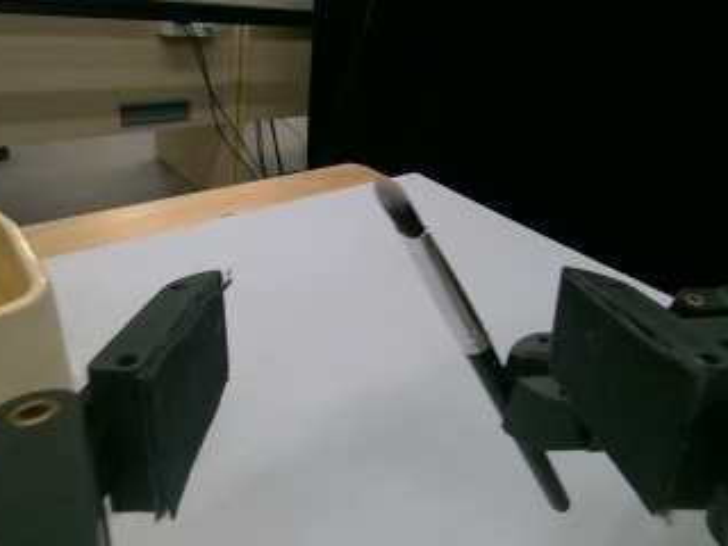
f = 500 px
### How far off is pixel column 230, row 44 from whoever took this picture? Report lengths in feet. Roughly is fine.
5 ft

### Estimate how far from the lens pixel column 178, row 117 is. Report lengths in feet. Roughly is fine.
5 ft

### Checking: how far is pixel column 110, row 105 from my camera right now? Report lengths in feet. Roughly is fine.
4 ft

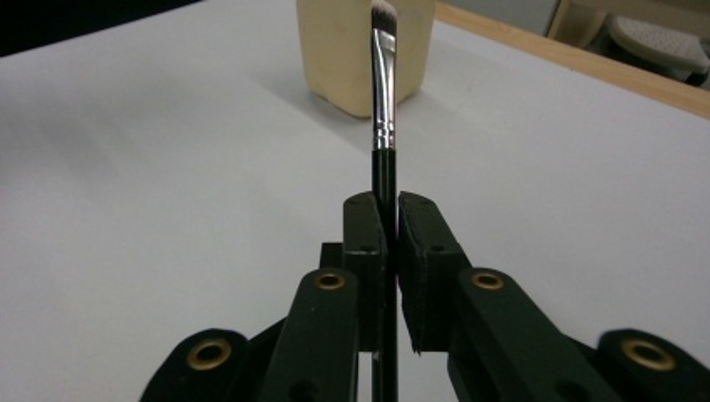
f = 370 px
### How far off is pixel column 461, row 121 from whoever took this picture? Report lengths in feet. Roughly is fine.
1 ft

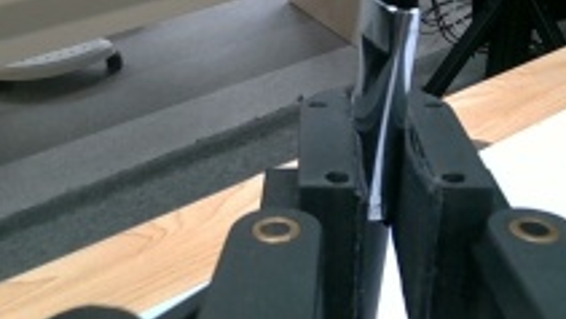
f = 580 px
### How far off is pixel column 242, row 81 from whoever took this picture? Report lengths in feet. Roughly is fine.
6 ft

